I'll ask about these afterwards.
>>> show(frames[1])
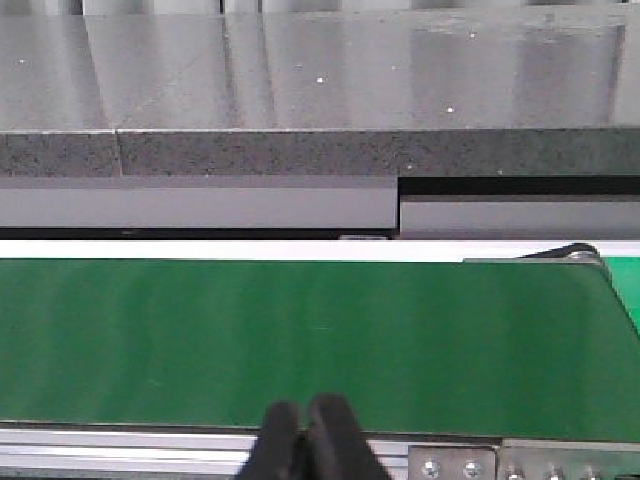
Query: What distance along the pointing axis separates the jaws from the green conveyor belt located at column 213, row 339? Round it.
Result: 23 centimetres
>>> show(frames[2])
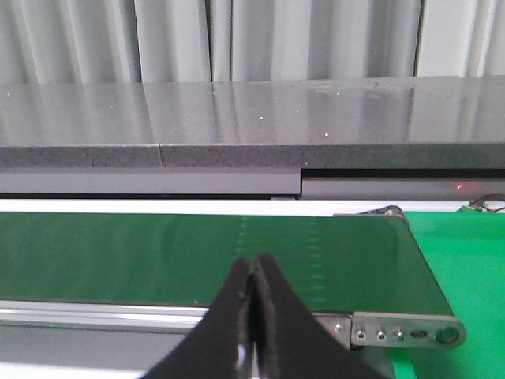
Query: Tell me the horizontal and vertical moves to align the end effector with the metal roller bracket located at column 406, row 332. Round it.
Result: right 11 centimetres and down 14 centimetres
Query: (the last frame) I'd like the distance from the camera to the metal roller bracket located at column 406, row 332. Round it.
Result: 29 centimetres
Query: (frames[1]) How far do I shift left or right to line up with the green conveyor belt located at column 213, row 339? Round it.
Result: left 5 centimetres
